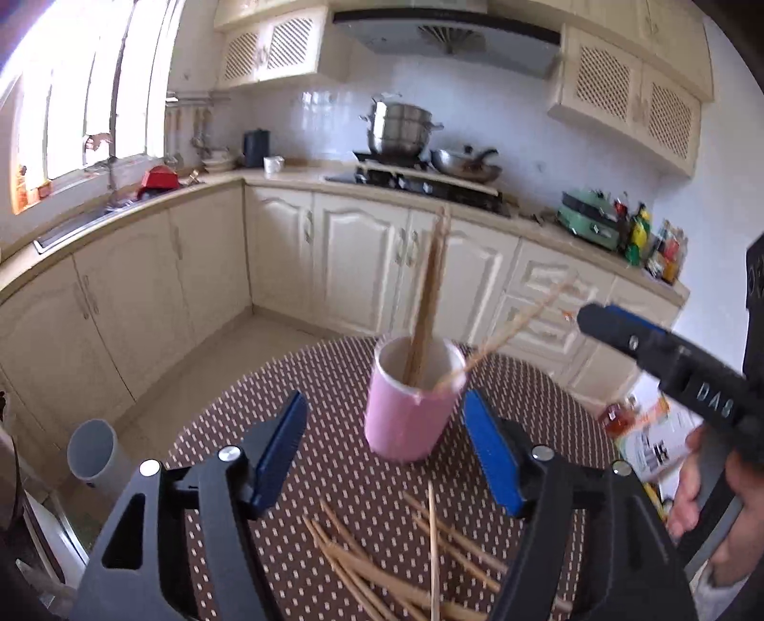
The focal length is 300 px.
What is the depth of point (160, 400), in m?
1.055
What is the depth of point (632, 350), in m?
0.128
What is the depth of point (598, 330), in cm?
14.8
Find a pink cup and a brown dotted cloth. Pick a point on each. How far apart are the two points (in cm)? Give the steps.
Pink cup: at (407, 419), depth ≈ 24.6 cm
Brown dotted cloth: at (335, 466), depth ≈ 28.5 cm
Offset in the image plane ≈ 10.2 cm
Depth offset = 28.5 - 24.6 = 3.9 cm
Straight-line distance = sqrt(offset in the image plane^2 + depth offset^2) = sqrt(10.2^2 + 3.9^2) = 10.9 cm
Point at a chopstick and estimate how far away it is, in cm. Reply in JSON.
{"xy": [430, 490], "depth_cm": 25.0}
